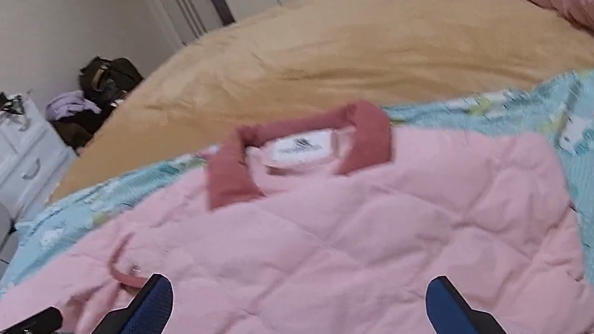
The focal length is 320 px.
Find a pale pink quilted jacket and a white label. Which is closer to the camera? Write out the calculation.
Pale pink quilted jacket: pixel (300, 275), depth ≈ 22.3 cm
White label: pixel (314, 145), depth ≈ 38.5 cm
Compare the depths: 22.3 < 38.5
Closer: pale pink quilted jacket
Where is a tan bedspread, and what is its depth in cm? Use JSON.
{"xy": [420, 37], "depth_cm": 59.5}
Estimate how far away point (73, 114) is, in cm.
141.0
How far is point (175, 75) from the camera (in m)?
1.061
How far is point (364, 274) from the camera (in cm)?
21.0
